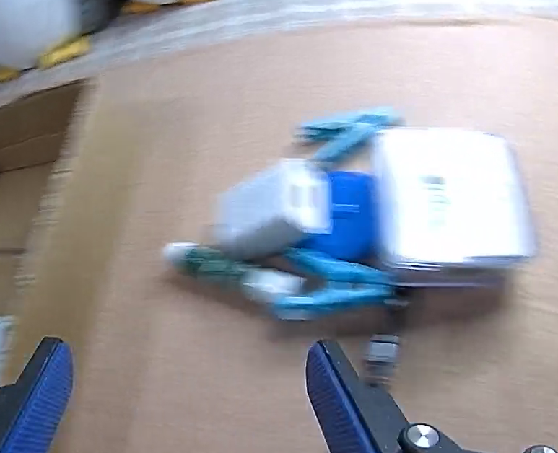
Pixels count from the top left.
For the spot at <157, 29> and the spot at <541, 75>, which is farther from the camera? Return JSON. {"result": "spot at <157, 29>"}
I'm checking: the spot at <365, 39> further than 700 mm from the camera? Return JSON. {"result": false}
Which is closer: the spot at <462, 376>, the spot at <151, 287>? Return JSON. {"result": "spot at <462, 376>"}
